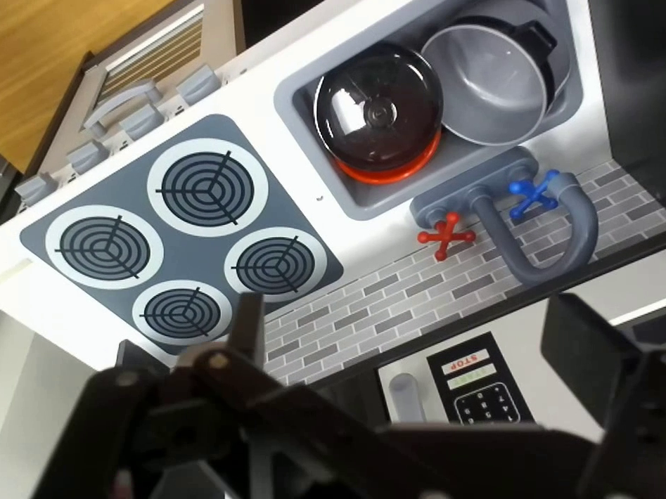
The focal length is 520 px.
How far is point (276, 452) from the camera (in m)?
0.093
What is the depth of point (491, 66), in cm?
51.8
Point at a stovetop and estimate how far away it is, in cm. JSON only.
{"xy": [187, 232], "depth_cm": 54.5}
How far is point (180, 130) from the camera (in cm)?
46.6
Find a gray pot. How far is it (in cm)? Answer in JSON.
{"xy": [515, 41], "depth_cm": 42.0}
